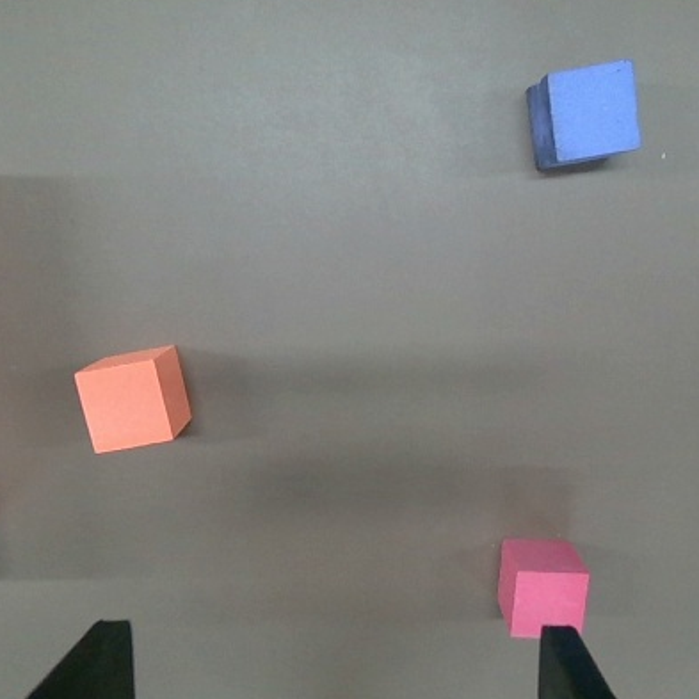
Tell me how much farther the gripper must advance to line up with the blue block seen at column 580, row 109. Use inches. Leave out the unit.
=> 12.6
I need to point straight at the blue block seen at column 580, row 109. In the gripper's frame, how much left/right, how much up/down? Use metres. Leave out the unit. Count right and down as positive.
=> 0.143, -0.218
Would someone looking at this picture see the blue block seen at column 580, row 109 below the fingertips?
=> no
